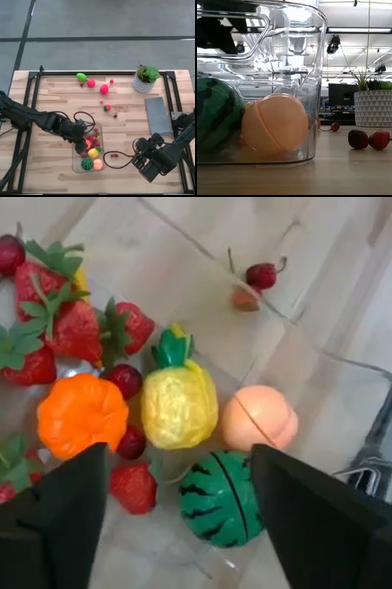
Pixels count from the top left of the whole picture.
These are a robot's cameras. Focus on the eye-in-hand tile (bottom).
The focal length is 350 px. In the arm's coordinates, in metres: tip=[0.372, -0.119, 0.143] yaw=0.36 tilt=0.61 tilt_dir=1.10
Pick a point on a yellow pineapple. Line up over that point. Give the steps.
Yellow pineapple: pixel (177, 402)
Spot straight below the gripper: (71, 435)
Offset right in the image ≈ 0.050 m
Offset up in the image ≈ 0.021 m
Image right, in the arm's axes = (cos(yaw), sin(yaw)) = (cos(0.36), sin(0.36)) = (0.936, 0.352)
Image up, in the arm's axes = (-sin(yaw), cos(yaw)) = (-0.352, 0.936)
Move = offset right × image right + offset up × image up = 0.050 × (0.936, 0.352) + 0.021 × (-0.352, 0.936) = (0.039, 0.037) m
Target = tip + move = (0.372, -0.119) + (0.039, 0.037) = (0.411, -0.082) m
Distance to move = √(0.039² + 0.037²) = 0.054 m
Lined up already (within 0.02 m)? 0.054 ≥ 0.02, so no
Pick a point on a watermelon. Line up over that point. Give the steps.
Watermelon: pixel (220, 499)
Spot straight below the gripper: (71, 435)
Offset right in the image ≈ 0.072 m
Offset up in the image ≈ -0.036 m
Image right, in the arm's axes = (cos(yaw), sin(yaw)) = (cos(0.36), sin(0.36)) = (0.936, 0.352)
Image up, in the arm's axes = (-sin(yaw), cos(yaw)) = (-0.352, 0.936)
Move = offset right × image right + offset up × image up = 0.072 × (0.936, 0.352) + (-0.036) × (-0.352, 0.936) = (0.080, -0.008) m
Target = tip + move = (0.372, -0.119) + (0.080, -0.008) = (0.452, -0.127) m
Distance to move = √(0.080² + (-0.008)²) = 0.080 m
Lined up already (within 0.02 m)? 0.080 ≥ 0.02, so no
